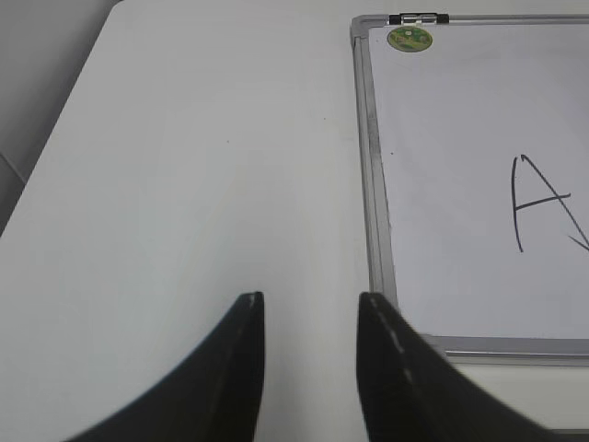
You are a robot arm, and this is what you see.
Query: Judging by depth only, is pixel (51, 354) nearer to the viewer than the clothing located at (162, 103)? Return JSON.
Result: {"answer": null}
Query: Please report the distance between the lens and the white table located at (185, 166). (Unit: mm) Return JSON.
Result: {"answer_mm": 456}
